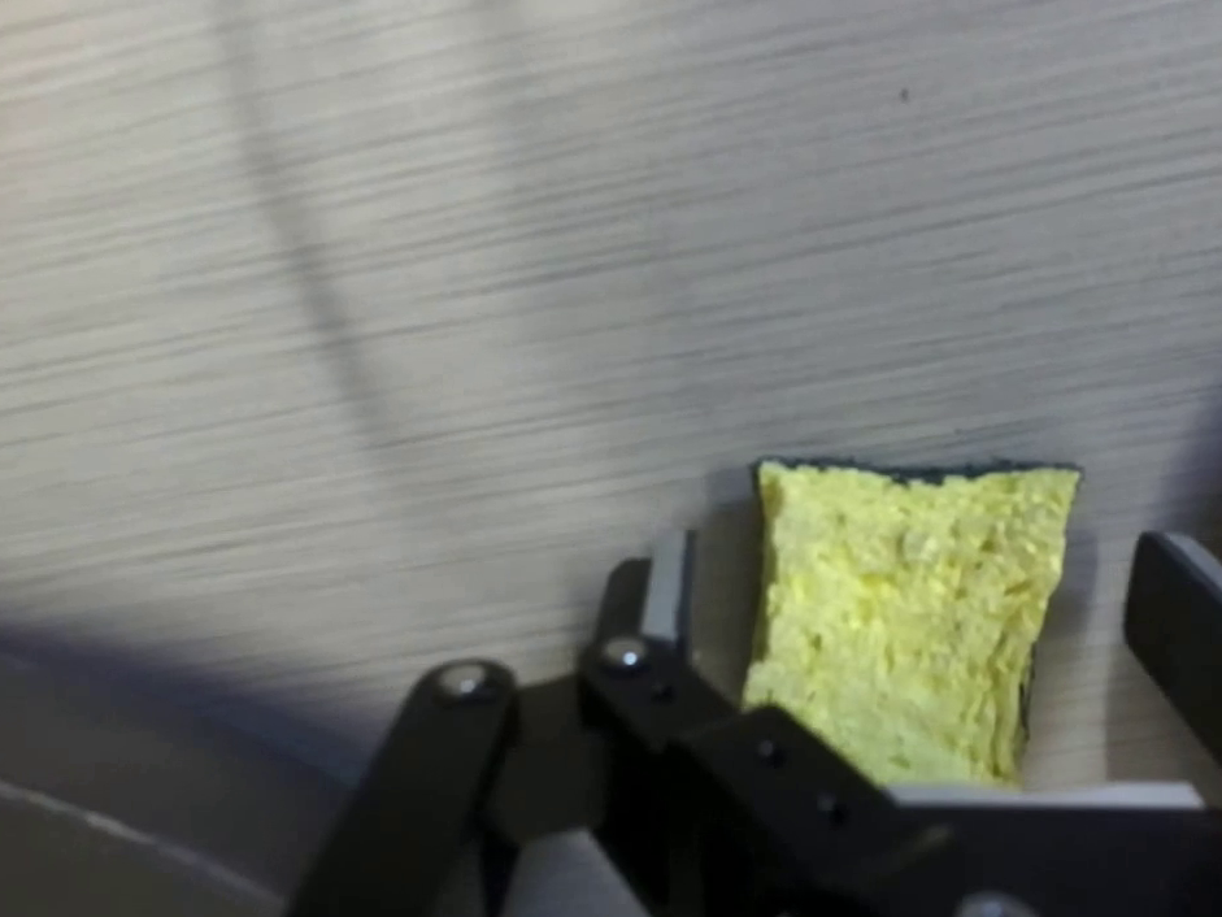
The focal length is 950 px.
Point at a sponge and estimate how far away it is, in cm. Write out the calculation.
Position in the image: (908, 598)
Opposite edges: (757, 612), (1042, 629)
Size in the image = sqrt((1042 - 757)**2 + (629 - 612)**2) = 286 px
Actual size ~ 4.7 cm
Distance = focal length * actual size / size in the image = 950 * 4.7 / 286 = 15.6 cm
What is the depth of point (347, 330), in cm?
15.8
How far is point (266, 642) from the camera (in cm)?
18.4
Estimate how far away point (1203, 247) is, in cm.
15.0
